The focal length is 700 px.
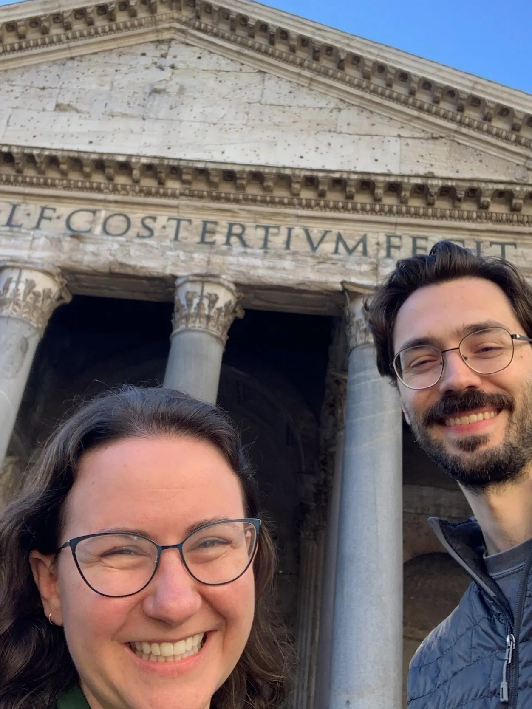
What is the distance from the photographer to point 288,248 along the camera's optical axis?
9484mm

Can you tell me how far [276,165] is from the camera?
9912 mm

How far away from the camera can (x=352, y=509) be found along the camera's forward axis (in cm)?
775

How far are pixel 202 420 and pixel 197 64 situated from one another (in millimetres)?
11313

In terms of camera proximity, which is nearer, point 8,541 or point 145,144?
point 8,541

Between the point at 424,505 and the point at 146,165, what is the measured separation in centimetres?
758

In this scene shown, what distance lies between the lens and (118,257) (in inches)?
371

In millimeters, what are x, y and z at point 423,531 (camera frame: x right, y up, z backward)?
(2794, -3133, -12595)

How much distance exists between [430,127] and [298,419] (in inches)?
235

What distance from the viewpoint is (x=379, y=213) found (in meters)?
9.61

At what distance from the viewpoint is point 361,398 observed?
851 cm

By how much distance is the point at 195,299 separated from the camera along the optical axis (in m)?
9.11

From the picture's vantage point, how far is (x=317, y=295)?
9314 mm

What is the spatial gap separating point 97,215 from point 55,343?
491cm

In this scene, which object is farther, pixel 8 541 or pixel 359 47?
pixel 359 47

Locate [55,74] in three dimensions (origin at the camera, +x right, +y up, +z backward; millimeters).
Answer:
(-3567, 4743, -11592)

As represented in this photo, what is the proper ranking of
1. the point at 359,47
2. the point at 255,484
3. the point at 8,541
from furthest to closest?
the point at 359,47
the point at 255,484
the point at 8,541

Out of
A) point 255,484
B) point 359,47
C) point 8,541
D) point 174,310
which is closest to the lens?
point 8,541

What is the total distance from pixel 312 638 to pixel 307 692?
0.84m

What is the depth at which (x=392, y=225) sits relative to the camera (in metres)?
9.63

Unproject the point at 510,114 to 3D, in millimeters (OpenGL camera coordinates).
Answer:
(3675, 3609, -10429)

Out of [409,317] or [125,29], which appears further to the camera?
[125,29]

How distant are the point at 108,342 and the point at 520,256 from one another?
8.49 meters
